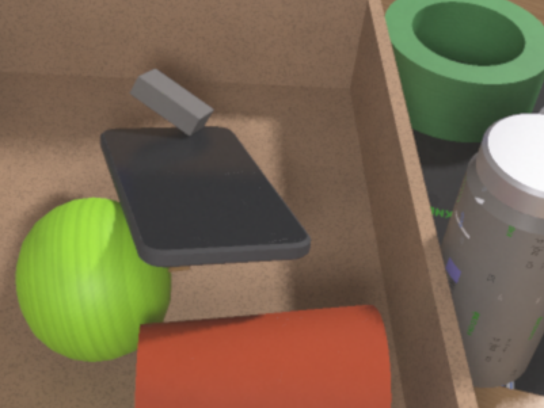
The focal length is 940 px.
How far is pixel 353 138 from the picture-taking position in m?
0.62

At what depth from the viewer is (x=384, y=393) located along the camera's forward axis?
386 millimetres

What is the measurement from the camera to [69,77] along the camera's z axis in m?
0.63

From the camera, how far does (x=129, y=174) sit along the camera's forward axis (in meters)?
0.47

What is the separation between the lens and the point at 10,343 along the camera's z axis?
472 mm

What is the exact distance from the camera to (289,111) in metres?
0.63
